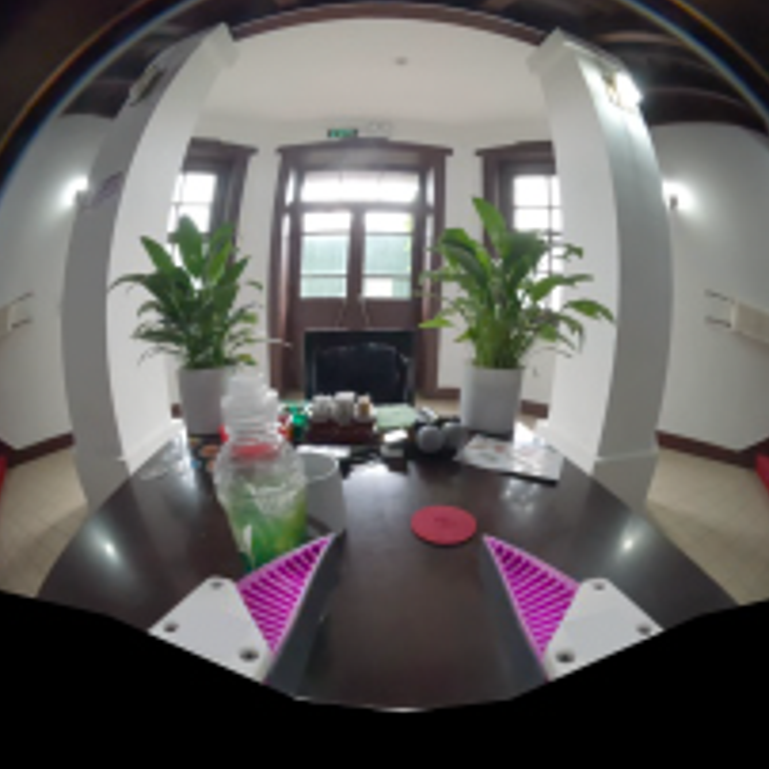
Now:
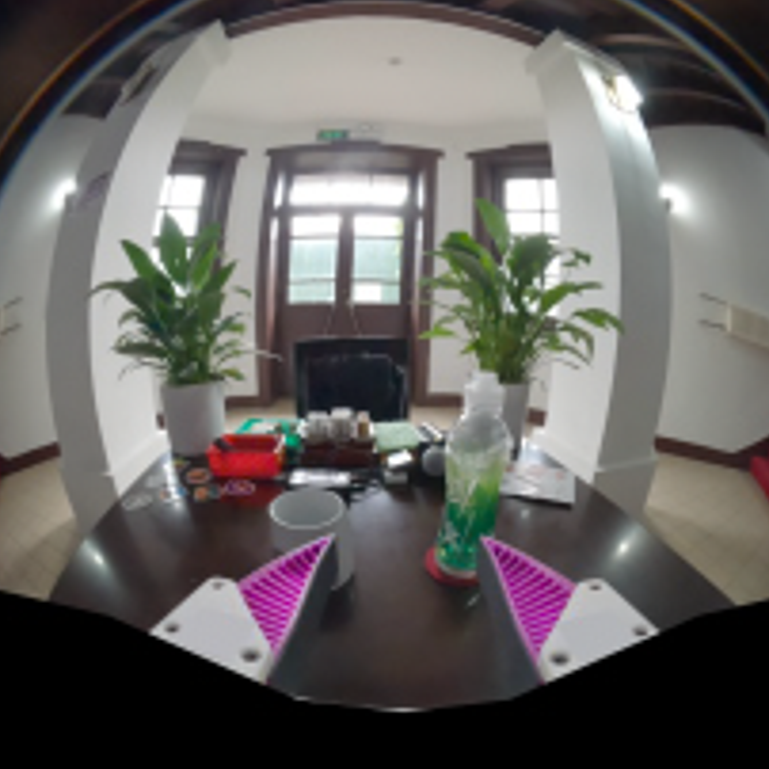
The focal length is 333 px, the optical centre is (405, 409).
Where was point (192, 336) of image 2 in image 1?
[208, 325]
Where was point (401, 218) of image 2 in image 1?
[411, 215]
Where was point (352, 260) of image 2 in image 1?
[363, 256]
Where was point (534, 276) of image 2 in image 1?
[528, 269]
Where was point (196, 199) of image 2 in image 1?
[207, 196]
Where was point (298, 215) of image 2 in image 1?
[310, 211]
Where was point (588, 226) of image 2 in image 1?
[588, 222]
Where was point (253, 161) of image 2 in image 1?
[264, 159]
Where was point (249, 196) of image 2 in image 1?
[260, 192]
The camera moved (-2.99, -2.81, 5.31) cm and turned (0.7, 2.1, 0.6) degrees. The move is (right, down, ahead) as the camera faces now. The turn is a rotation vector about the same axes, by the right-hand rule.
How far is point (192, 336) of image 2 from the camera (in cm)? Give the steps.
Match in image 1: (208, 325)
Lens distortion: too large to triangulate
Depth by eye ≈ 55.8 cm
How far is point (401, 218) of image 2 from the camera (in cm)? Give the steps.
Match in image 1: (411, 215)
Lens distortion: too large to triangulate
Depth by eye ≈ 334.2 cm
